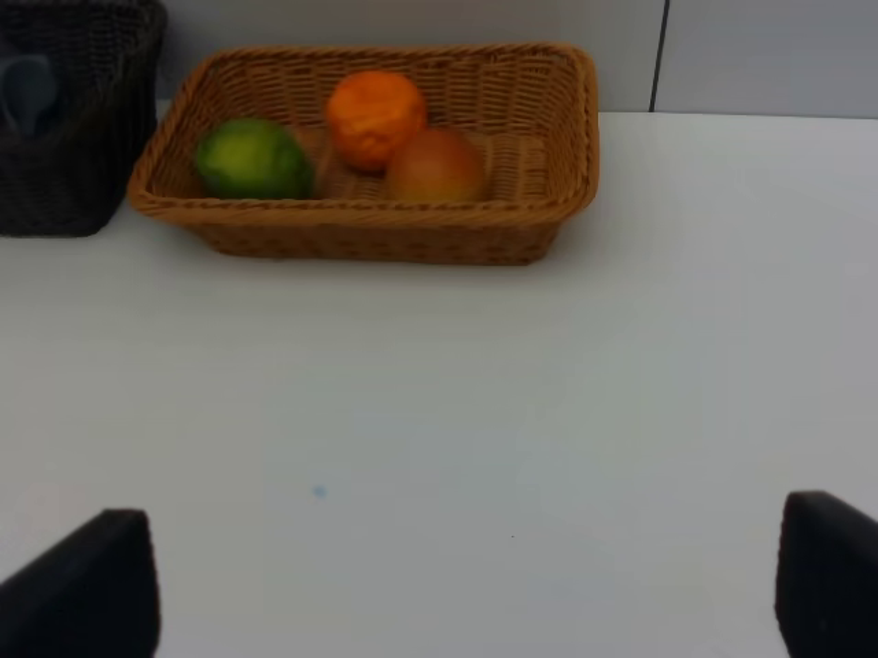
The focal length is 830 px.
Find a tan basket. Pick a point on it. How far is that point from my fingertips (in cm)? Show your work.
Where the fingertips would meet: at (459, 539), depth ≈ 12.0 cm
Tan basket: at (384, 247), depth ≈ 55.2 cm
Forward = object depth - fingertip depth = 55.2 - 12.0 = 43.2 cm
Right of the fingertips ≈ -4.1 cm
Down from the fingertips ≈ -8.6 cm
Straight-line distance = √(forward² + right² + down²) = √(43.2² + (-4.1)² + (-8.6)²) = 44.2 cm
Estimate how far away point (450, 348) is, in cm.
51.6
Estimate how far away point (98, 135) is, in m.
0.557
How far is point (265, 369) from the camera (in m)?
0.510
